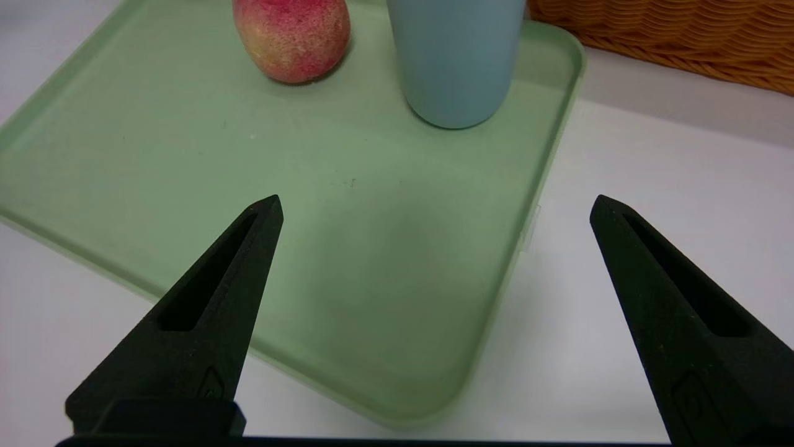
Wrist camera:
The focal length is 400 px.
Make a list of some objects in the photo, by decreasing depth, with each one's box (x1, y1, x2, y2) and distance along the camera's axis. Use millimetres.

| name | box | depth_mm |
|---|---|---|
| red peach | [233, 0, 350, 83] | 251 |
| green tray | [0, 0, 584, 425] | 237 |
| blue cup | [387, 0, 525, 129] | 199 |

